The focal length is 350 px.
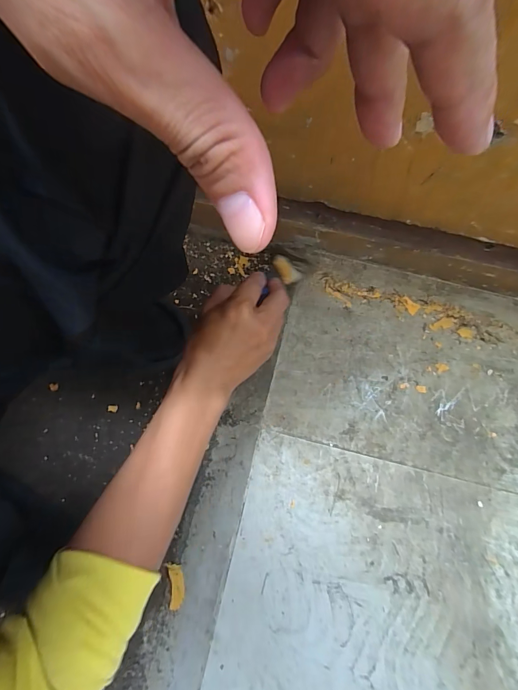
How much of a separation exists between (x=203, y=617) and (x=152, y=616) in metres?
0.075

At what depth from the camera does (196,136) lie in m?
0.082

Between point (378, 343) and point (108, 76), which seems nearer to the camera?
point (108, 76)

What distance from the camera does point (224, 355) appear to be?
31.2 centimetres

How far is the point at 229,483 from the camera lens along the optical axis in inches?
17.31

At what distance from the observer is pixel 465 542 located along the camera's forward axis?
1.341ft

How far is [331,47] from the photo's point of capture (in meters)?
0.111

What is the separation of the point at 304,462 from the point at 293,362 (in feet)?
0.407

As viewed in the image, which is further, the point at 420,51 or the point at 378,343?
the point at 378,343

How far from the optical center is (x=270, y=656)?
1.273 feet

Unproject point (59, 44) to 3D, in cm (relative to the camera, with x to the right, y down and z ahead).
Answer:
(-3.6, -5.4, 6.3)

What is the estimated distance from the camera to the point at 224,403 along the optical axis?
329 millimetres

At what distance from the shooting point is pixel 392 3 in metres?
0.063

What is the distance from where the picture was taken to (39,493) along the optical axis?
46.1 cm

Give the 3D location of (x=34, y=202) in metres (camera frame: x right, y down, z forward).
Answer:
(-0.095, -0.060, 0.150)

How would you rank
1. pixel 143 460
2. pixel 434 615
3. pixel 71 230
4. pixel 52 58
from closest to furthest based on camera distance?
1. pixel 52 58
2. pixel 71 230
3. pixel 143 460
4. pixel 434 615

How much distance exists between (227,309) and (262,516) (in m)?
0.260

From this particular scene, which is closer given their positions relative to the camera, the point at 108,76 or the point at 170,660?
the point at 108,76

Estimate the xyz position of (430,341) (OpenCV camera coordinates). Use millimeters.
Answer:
(222, -4, 459)

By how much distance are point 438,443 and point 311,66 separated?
431 mm

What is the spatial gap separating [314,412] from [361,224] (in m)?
0.238

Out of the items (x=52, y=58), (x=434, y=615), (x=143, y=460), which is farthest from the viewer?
(x=434, y=615)

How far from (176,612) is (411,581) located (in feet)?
0.903
